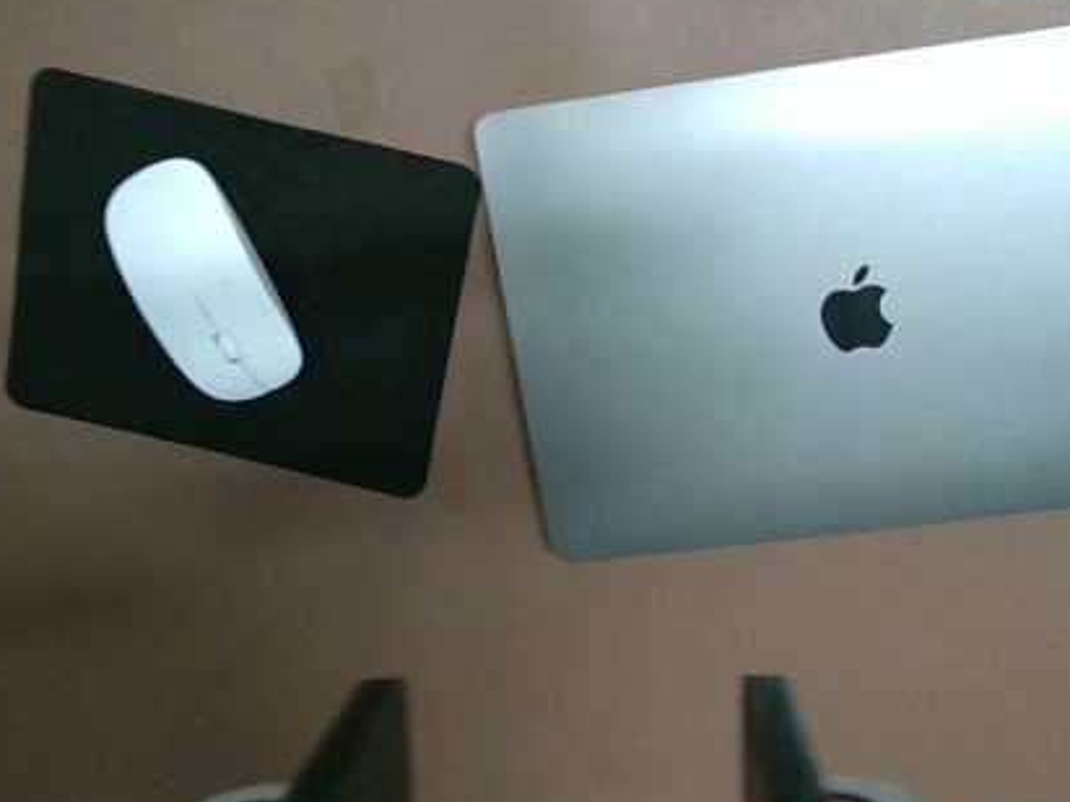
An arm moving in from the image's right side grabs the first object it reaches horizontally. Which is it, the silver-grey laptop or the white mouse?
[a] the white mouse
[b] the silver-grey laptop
b

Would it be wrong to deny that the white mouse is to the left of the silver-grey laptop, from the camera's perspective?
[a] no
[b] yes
b

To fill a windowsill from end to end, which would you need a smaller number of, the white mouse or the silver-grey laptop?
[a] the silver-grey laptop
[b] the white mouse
a

